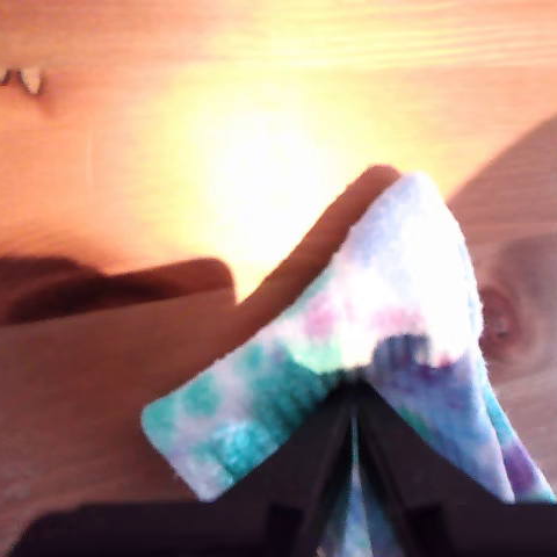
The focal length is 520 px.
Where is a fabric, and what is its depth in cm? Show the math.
Location: (390, 316)
Edges: (158, 449), (477, 338)
Apparent size = √((477 − 158)² + (449 − 338)²) = 338 px
Physical size ≈ 8.2 cm
Depth = focal length × physical size / apparent size = 520 × 8.2 / 338 = 12.6 cm
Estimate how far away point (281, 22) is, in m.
0.110
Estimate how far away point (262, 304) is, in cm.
12.5
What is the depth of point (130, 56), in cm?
10.0
